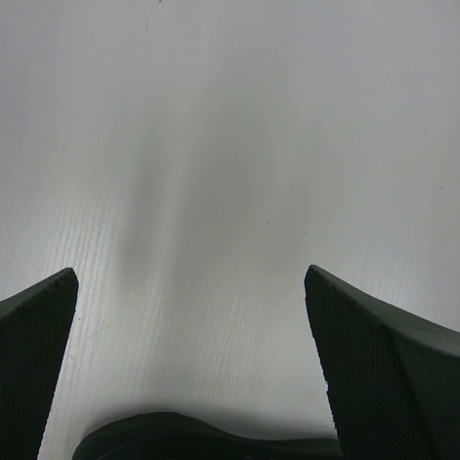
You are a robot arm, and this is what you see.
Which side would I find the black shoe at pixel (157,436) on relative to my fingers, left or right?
Left.
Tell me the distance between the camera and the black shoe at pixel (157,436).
28.7 cm.
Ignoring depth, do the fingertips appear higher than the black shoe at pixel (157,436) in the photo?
Yes.
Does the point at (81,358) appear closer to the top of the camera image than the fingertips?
No.
